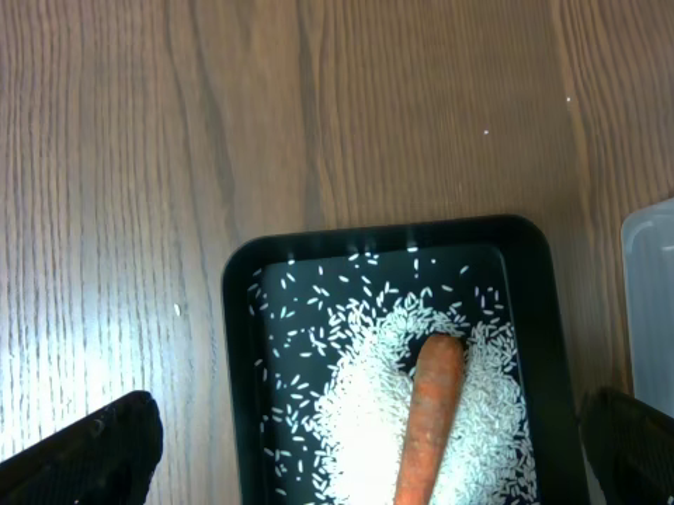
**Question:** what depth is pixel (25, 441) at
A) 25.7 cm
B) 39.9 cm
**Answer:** A

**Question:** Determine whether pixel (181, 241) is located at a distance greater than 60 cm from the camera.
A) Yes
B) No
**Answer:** B

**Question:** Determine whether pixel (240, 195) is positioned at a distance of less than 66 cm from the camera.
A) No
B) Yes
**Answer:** B

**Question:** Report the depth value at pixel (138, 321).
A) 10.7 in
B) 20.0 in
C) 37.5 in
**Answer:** A

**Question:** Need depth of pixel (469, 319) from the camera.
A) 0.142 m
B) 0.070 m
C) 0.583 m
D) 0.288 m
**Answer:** D

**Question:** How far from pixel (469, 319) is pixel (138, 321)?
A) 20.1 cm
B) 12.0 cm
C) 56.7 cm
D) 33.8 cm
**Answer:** A

